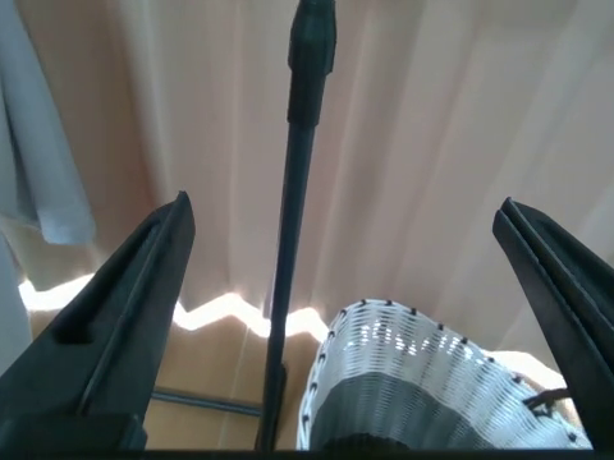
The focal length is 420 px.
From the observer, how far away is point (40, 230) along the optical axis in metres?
0.698

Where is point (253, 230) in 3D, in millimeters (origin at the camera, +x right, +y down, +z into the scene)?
(-104, 2, 837)

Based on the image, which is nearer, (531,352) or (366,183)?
(366,183)

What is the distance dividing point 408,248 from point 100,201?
2.031ft

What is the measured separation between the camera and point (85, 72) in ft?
2.142

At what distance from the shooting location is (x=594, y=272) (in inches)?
4.55

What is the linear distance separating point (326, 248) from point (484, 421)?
417 mm

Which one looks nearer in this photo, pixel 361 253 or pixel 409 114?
pixel 409 114

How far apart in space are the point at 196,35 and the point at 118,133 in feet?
0.788

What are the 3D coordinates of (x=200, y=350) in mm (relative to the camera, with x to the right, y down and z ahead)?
(-231, 264, 909)

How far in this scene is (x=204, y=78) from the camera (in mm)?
635

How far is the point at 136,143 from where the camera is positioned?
0.734 m

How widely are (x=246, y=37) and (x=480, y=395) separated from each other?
0.587 meters

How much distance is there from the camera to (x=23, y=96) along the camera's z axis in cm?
58.9

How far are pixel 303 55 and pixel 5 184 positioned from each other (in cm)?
51.3

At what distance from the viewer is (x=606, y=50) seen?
0.537 meters

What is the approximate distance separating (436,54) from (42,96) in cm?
57.0

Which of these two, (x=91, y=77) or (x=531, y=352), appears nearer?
(x=91, y=77)

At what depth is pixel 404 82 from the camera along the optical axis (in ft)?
1.965

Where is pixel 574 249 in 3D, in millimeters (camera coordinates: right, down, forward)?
(82, 6, 124)

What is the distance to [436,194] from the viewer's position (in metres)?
0.729
